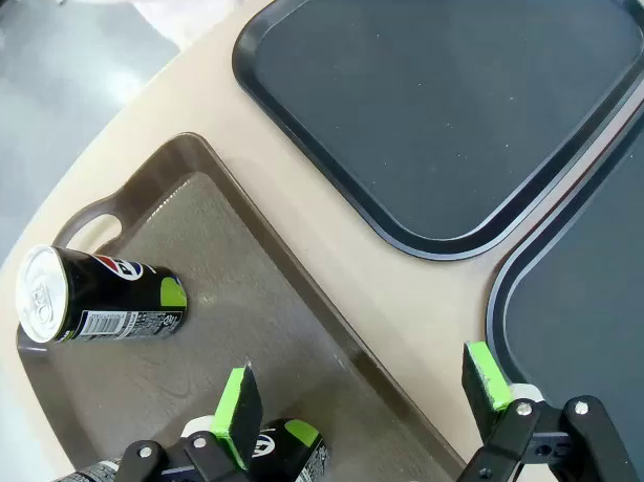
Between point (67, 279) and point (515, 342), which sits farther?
point (515, 342)

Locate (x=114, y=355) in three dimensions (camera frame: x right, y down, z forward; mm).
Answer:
(-161, 89, 256)

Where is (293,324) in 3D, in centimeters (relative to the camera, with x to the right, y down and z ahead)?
(-1.9, 5.4, 24.3)

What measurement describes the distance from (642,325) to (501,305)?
132 mm

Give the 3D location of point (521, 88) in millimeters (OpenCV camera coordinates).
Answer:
(153, -117, 247)

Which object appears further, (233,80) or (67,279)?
(233,80)

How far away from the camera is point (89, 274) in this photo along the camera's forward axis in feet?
0.565

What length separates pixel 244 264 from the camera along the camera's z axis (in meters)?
0.253

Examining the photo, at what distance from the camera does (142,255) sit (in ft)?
0.867

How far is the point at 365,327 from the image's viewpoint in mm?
233

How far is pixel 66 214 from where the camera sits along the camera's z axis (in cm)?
26.2

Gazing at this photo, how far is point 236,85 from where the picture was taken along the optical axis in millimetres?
267

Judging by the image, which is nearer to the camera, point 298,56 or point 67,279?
point 67,279

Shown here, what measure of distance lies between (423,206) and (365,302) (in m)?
0.071

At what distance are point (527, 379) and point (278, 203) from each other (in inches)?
7.96

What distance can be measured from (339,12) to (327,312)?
0.757ft

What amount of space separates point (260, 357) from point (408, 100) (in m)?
0.203

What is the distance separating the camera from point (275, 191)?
0.254 metres

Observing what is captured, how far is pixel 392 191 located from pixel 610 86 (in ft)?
0.757

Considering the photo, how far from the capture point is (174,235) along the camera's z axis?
0.260 metres

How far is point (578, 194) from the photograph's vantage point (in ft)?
0.757
